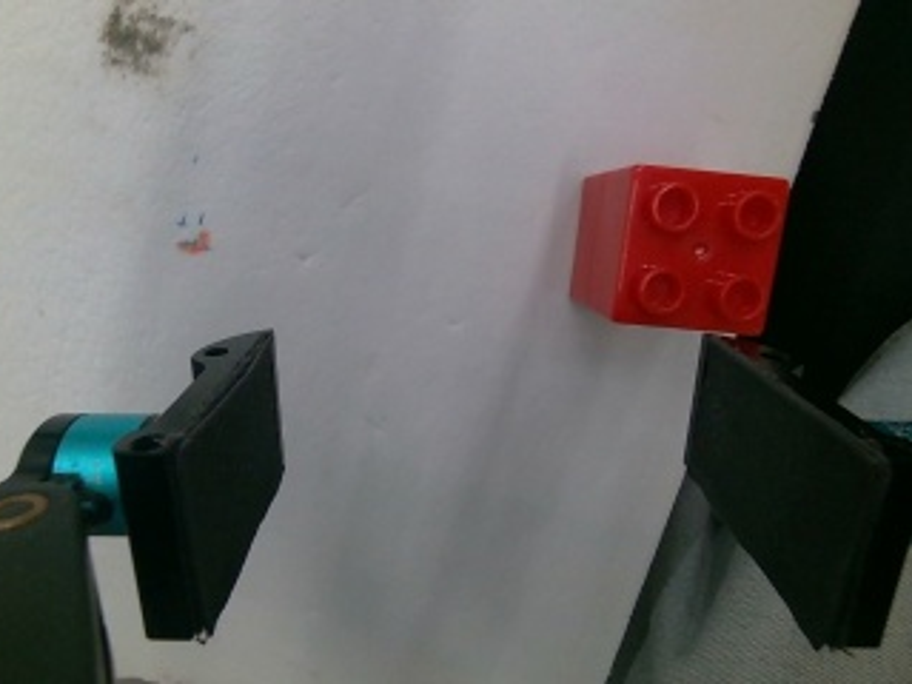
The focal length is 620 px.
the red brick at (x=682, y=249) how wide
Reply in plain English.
I'd estimate 3.0 centimeters.
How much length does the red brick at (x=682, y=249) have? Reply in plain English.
Looks like 4.5 centimeters.
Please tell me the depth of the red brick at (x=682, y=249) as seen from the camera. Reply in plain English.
Estimated at 12.1 centimeters.
